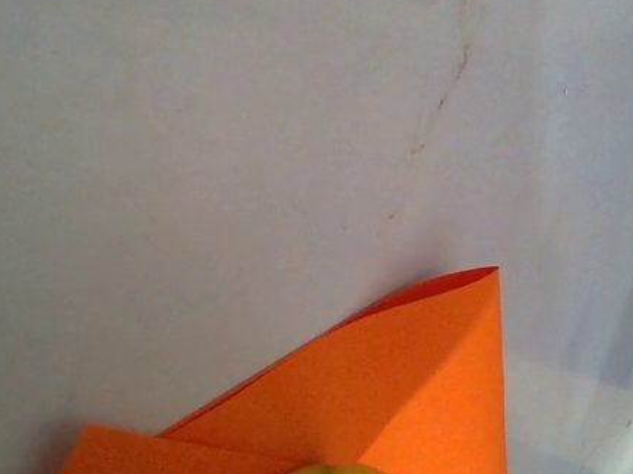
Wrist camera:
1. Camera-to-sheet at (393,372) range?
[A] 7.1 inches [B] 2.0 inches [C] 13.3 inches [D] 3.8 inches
D
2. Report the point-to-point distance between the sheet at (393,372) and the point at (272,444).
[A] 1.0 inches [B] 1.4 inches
A
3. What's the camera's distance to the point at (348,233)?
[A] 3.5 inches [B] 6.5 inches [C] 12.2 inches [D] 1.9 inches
A
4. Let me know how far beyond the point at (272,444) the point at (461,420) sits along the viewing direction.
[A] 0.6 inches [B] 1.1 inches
B
